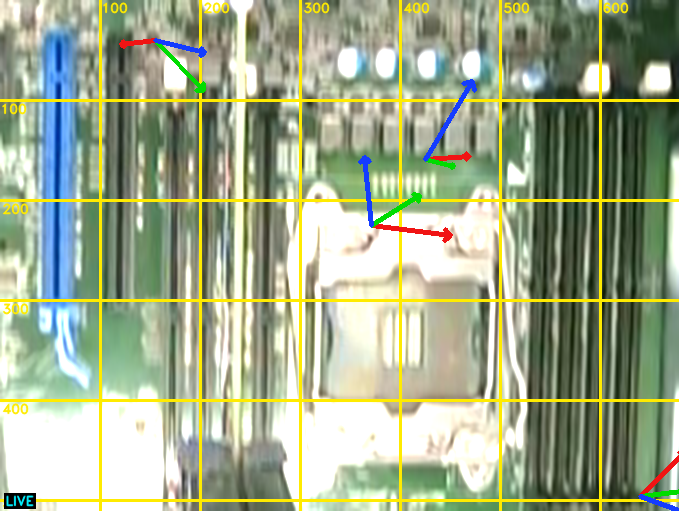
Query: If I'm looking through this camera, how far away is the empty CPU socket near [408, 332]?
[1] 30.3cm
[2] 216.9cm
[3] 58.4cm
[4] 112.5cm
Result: 1
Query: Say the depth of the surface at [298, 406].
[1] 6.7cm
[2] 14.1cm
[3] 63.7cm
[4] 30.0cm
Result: 4
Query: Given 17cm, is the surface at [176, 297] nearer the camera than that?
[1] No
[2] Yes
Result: 1
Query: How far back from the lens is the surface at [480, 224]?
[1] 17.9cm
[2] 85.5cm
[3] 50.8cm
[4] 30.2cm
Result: 4
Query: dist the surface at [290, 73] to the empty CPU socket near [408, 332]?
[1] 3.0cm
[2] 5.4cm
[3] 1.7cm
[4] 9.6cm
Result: 4
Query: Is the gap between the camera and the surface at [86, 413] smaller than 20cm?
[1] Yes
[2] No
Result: 2
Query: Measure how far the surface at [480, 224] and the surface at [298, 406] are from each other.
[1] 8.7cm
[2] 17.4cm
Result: 1
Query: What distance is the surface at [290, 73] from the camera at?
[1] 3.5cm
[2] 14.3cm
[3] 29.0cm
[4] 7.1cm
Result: 3
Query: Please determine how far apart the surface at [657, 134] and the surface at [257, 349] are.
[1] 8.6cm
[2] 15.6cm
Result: 2
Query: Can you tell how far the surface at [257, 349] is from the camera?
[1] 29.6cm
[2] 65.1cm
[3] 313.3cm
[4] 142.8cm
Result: 1
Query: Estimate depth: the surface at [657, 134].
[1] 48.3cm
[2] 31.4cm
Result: 2
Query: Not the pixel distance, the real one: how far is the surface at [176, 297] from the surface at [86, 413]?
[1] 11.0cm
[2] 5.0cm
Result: 2
